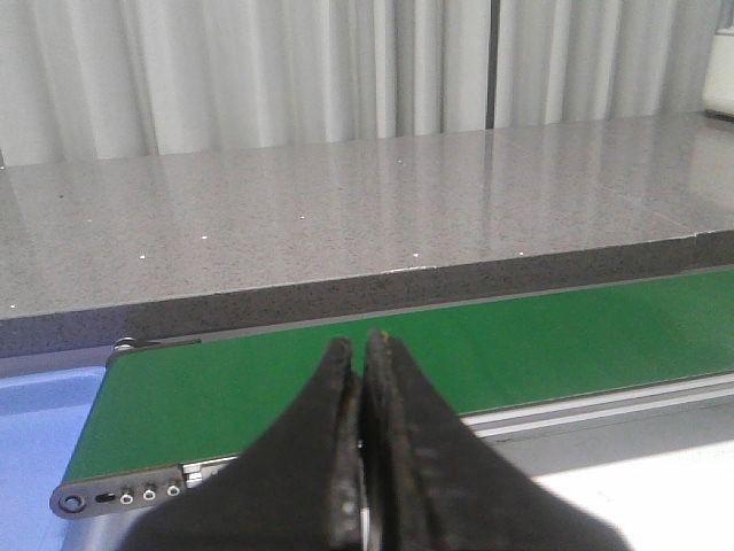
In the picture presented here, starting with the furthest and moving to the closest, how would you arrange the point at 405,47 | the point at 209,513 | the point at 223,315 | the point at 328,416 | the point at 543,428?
the point at 405,47
the point at 223,315
the point at 543,428
the point at 328,416
the point at 209,513

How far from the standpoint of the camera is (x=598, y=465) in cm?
44.4

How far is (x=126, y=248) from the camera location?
0.662 metres

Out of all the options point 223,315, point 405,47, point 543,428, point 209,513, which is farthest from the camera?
point 405,47

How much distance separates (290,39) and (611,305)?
835mm

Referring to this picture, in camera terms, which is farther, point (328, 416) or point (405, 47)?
point (405, 47)

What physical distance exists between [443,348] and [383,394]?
1.281ft

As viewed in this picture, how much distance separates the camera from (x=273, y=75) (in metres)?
1.104

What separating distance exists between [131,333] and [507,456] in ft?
1.183

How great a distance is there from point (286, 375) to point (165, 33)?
80.2 cm

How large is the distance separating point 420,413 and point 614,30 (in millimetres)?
1311

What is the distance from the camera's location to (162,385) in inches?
17.71

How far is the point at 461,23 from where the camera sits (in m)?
1.144

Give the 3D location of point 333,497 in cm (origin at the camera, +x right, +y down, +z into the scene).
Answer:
(-0.4, 2.8, 6.4)

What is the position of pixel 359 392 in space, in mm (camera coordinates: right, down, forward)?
(-2, 29, 116)

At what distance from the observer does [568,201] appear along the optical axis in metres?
0.749

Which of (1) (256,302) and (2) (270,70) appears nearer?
(1) (256,302)

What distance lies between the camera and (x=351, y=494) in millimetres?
76

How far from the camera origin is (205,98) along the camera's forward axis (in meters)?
1.098

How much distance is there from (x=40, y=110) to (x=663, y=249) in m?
1.045

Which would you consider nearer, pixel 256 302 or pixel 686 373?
pixel 686 373

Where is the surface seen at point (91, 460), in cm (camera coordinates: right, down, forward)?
(-18.4, 14.0, 37.8)

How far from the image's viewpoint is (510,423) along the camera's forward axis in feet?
1.350
